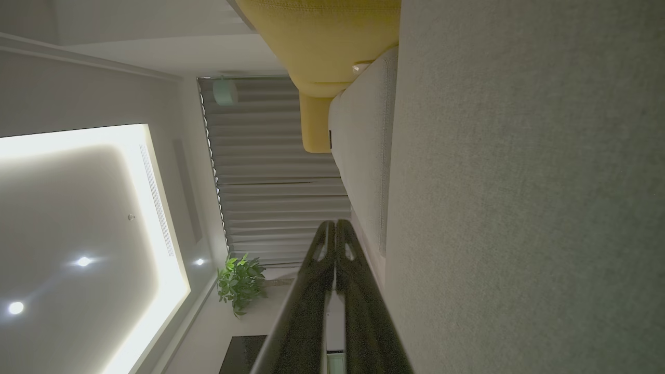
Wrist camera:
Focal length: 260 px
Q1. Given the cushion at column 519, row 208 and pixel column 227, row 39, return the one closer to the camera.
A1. It looks like the cushion at column 519, row 208 is nearer.

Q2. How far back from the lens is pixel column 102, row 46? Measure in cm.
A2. Its depth is about 172.0cm.

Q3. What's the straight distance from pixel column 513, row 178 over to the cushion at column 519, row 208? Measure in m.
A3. I get 0.018m.

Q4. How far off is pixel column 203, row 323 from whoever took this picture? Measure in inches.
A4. It's about 133.2in away.

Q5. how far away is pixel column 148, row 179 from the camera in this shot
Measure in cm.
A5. About 279.5cm from the camera.

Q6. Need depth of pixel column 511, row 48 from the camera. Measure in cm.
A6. Around 14.5cm.

